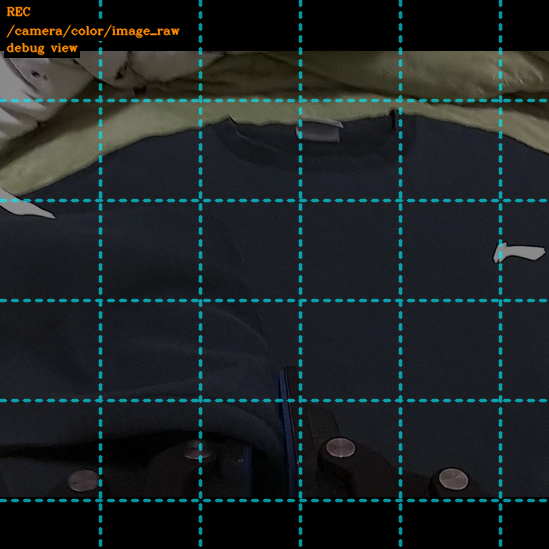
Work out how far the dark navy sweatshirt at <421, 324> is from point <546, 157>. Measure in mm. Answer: 249 millimeters
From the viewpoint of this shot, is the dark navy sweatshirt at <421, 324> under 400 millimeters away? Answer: yep
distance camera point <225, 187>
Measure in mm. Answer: 244 millimeters
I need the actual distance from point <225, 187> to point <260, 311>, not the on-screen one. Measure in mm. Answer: 106 millimeters
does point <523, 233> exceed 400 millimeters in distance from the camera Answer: nope
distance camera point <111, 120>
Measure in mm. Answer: 366 millimeters
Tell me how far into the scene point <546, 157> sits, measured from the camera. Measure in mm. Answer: 262 millimeters
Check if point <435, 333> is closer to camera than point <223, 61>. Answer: yep
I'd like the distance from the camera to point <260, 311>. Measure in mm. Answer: 176 millimeters
